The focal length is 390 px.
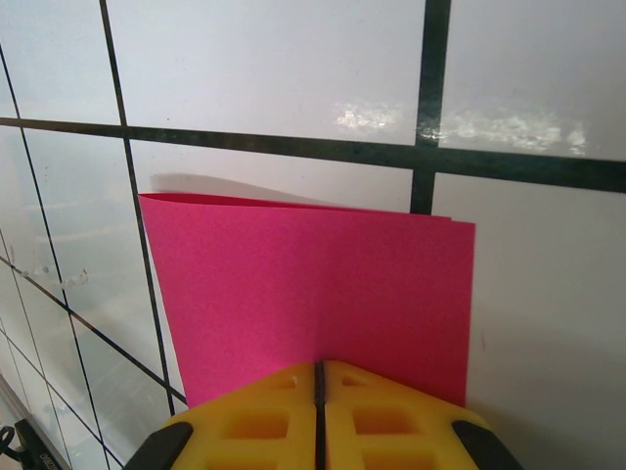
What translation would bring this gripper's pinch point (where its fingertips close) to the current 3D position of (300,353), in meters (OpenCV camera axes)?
(-0.005, -0.007, 0.001)

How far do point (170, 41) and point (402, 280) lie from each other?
8.1 centimetres

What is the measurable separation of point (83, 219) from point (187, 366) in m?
0.082

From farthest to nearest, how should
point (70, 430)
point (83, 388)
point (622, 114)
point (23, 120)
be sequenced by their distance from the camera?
point (70, 430)
point (83, 388)
point (23, 120)
point (622, 114)

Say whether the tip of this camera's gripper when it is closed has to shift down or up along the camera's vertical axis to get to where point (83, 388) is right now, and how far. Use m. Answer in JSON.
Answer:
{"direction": "down", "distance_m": 0.059}

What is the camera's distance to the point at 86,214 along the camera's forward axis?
0.160 m

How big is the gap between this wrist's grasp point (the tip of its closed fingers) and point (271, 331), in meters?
0.017

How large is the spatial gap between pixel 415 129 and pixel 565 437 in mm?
55

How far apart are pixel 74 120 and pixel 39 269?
13.0 cm

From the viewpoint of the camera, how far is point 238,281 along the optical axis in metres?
0.099

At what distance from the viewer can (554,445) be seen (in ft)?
0.207

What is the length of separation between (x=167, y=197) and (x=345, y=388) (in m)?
0.073

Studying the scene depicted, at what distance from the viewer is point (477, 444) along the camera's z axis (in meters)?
0.057

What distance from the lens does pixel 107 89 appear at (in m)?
0.121

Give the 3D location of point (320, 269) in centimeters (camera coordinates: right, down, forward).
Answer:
(0.2, 0.6, 8.1)

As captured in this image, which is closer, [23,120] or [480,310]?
[480,310]

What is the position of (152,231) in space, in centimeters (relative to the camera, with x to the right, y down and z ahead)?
(-4.9, -0.2, 11.7)

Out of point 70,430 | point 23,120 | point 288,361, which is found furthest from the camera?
point 70,430

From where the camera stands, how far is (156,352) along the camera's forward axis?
6.07 inches

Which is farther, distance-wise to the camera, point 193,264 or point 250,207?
point 193,264

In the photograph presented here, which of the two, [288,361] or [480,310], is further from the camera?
[288,361]

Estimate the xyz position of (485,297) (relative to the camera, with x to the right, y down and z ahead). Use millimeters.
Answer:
(29, 10, 63)

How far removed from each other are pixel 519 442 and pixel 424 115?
0.058 meters

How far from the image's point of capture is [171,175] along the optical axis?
4.41 inches

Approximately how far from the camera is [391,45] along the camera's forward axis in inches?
2.43

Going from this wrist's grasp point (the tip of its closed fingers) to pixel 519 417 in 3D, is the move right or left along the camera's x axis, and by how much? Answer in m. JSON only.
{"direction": "right", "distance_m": 0.033}

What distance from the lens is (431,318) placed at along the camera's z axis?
2.73 inches
